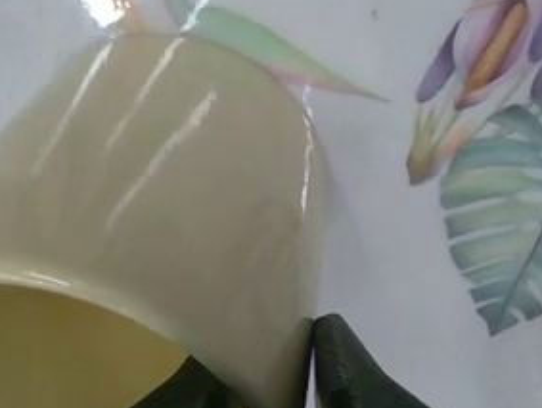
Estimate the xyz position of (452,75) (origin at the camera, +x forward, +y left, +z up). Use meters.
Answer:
(0.177, -0.043, 0.030)

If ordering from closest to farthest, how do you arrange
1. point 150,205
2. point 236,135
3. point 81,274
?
point 81,274
point 150,205
point 236,135

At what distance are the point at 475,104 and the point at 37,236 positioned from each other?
116mm

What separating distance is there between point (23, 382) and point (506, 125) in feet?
0.411

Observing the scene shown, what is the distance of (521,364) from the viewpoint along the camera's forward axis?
219 millimetres

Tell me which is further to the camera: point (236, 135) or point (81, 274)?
point (236, 135)

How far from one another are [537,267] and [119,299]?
0.140m

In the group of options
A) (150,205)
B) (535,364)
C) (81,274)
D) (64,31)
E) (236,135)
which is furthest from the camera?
(535,364)

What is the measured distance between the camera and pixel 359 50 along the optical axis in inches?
6.94

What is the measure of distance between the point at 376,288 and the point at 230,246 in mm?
95

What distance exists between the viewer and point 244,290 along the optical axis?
0.390 ft

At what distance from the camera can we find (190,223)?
11.9 cm

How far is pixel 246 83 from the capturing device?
0.572 ft

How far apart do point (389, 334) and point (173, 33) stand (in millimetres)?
104

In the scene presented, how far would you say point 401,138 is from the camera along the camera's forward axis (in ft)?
0.611

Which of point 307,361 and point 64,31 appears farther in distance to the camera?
point 64,31

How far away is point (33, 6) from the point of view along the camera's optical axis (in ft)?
0.591

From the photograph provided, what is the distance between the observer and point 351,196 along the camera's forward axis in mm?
196

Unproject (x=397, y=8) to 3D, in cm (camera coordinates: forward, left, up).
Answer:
(17.1, -2.8, 4.4)

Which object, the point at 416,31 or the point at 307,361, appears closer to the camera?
the point at 307,361

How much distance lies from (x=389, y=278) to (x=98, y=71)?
0.095 metres

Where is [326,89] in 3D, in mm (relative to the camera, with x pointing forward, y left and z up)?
(182, -13, 27)

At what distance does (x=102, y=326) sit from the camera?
171mm
